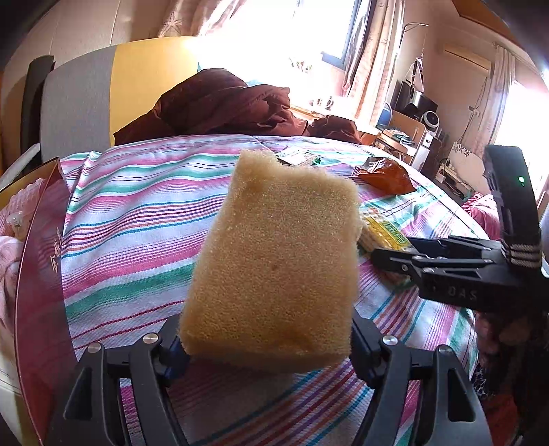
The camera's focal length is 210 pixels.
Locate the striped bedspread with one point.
(x=137, y=213)
